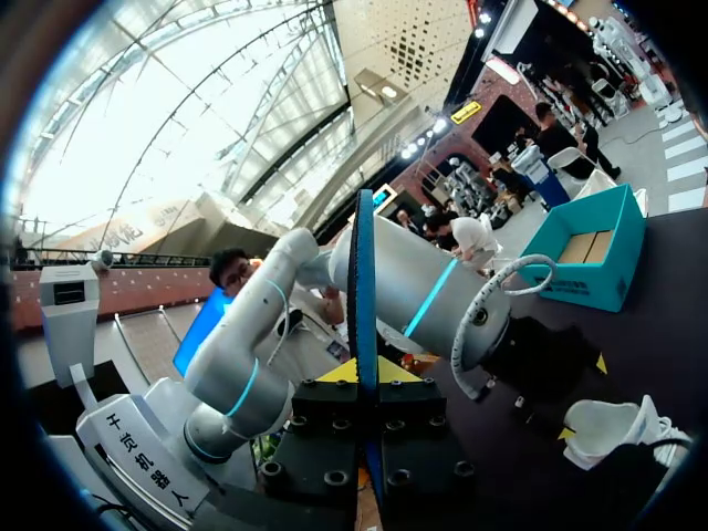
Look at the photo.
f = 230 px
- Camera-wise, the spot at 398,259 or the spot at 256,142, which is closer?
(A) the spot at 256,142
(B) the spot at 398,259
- B
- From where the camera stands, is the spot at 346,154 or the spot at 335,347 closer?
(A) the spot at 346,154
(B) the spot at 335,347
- B
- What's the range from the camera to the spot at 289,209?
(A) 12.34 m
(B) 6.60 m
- B
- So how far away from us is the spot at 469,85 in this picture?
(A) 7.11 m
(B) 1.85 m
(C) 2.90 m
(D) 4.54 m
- D
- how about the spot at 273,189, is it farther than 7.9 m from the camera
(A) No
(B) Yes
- A
